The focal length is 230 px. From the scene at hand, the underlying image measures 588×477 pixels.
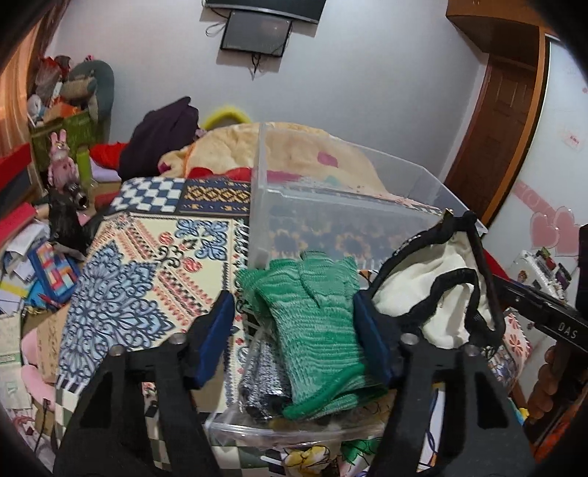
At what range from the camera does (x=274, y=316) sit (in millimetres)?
96

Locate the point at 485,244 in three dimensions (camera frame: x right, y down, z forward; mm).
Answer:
(1216, 51, 1059)

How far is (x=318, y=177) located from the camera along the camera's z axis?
301 mm

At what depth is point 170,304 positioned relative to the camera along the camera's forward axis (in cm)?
13.7

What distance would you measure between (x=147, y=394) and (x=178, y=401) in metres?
0.078

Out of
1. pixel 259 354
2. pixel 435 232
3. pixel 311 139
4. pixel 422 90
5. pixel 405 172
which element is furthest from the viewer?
pixel 422 90

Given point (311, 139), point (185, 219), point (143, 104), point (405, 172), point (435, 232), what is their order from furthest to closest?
1. point (143, 104)
2. point (405, 172)
3. point (311, 139)
4. point (185, 219)
5. point (435, 232)

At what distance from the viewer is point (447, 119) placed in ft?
5.261

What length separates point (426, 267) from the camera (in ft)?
0.457

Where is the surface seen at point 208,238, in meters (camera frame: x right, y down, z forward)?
(-0.078, 0.001, 0.195)

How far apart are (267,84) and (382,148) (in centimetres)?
107.8

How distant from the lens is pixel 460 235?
0.467 ft

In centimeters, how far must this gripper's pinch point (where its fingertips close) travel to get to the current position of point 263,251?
4.9

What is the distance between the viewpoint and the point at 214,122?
131.3 cm

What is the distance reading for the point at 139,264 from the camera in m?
0.153

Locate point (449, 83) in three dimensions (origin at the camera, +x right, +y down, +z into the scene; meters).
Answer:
(1.431, -1.420, 1.355)

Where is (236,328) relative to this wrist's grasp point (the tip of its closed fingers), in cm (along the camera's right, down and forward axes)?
(-3.8, 2.6, 0.8)

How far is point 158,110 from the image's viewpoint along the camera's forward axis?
717mm

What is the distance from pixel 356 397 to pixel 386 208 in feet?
0.406

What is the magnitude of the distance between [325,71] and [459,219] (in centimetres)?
157.5

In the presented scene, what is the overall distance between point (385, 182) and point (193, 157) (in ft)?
1.801

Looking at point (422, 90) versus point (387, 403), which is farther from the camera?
point (422, 90)

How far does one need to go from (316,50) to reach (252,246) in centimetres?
159.9

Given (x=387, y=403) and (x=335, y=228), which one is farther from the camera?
(x=335, y=228)

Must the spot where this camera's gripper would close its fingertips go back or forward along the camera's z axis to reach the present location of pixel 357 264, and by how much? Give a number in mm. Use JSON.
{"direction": "forward", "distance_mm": 69}

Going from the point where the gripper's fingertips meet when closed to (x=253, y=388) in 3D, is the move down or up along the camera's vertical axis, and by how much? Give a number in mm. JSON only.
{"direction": "down", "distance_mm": 30}

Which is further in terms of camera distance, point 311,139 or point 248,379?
point 311,139
